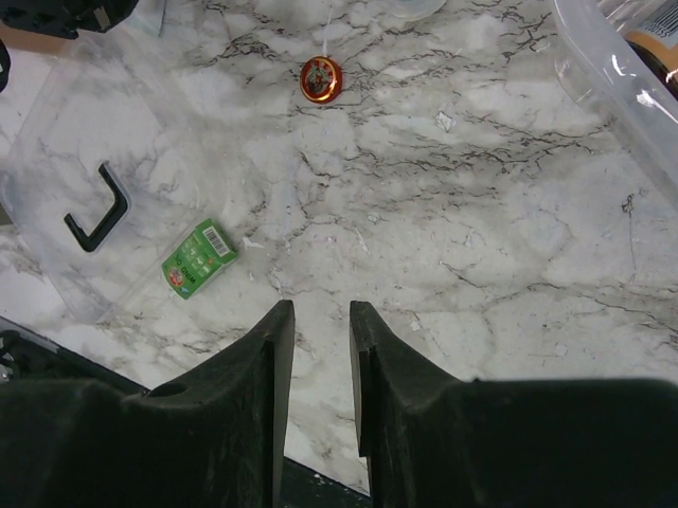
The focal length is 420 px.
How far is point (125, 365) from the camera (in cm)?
40.7
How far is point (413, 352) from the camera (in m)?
0.10
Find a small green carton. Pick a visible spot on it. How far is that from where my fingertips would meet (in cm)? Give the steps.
Where the fingertips would meet: pixel (321, 307), depth ≈ 14.9 cm
Small green carton: pixel (206, 253), depth ≈ 29.5 cm
Forward = object depth - fingertip depth = 29.5 - 14.9 = 14.6 cm
Right of the fingertips ≈ -8.9 cm
Down from the fingertips ≈ -2.0 cm
Total distance = √(forward² + right² + down²) = √(14.6² + (-8.9)² + (-2.0)²) = 17.2 cm
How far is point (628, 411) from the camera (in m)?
0.03
